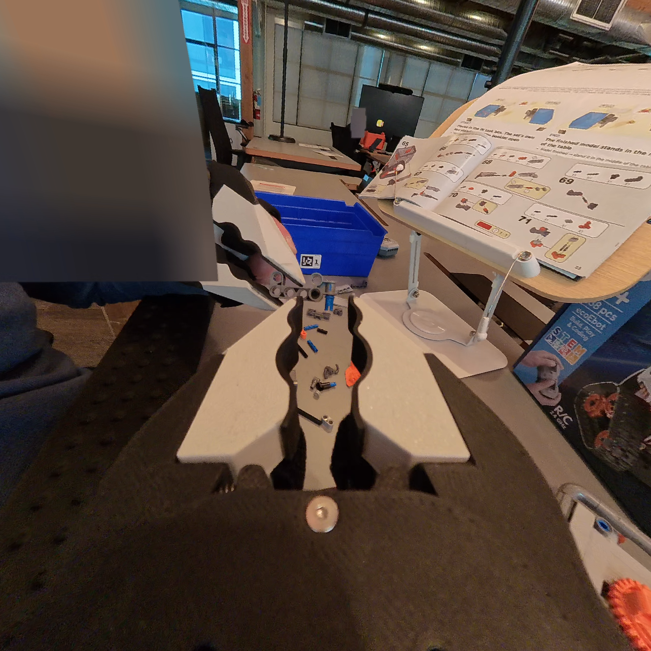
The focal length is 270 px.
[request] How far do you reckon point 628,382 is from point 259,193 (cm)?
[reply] 67.6 cm
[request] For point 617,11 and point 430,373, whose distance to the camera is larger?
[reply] Point 617,11
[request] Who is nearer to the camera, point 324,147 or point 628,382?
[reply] Point 628,382
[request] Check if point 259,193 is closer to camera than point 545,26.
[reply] Yes
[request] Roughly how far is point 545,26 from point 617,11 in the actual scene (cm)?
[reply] 167.9 cm
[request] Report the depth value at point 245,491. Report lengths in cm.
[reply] 5.3 cm
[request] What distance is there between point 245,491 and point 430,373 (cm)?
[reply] 6.1 cm
